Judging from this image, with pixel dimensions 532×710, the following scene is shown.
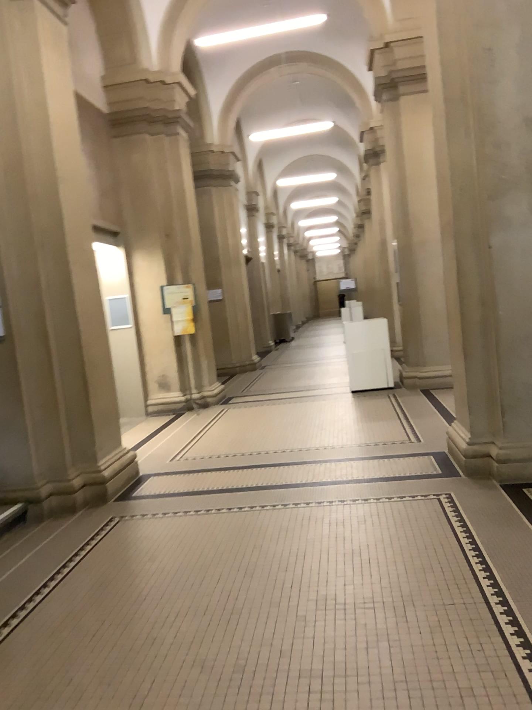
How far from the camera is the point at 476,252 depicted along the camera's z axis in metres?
4.14

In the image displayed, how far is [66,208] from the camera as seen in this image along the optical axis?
15.2 feet

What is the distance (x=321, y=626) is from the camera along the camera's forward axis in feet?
8.43

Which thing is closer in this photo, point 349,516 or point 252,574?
point 252,574

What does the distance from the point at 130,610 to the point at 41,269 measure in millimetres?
2729

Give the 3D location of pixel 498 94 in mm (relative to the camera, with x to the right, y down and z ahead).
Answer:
(1546, -1725, 3977)

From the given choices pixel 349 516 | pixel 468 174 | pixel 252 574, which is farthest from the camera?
pixel 468 174

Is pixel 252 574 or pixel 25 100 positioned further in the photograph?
pixel 25 100

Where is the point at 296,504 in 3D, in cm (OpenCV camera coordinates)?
(20, 105, 413)

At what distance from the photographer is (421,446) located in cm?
498

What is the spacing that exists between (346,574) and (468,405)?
1.93 m

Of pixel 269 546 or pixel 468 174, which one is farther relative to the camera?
pixel 468 174

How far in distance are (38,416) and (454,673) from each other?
3.48 metres

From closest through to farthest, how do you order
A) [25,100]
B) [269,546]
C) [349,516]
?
[269,546] → [349,516] → [25,100]

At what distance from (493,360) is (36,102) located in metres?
3.93

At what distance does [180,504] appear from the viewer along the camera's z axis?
4.38m

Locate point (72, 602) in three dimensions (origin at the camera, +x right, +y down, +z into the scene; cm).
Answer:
(-101, 129, 308)

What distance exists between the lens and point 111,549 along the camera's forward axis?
12.1 ft

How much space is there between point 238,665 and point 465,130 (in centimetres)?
363

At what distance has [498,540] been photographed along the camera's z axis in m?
3.19

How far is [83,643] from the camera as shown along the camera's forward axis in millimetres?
2668

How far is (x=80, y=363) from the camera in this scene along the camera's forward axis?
4.78 metres

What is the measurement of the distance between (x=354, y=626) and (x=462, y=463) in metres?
2.13
